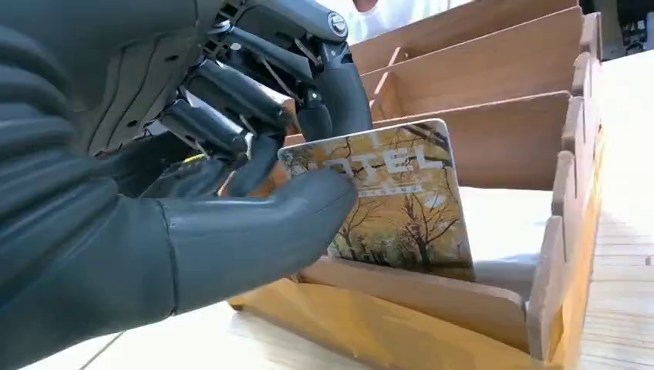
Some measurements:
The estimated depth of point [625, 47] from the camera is 169 centimeters.
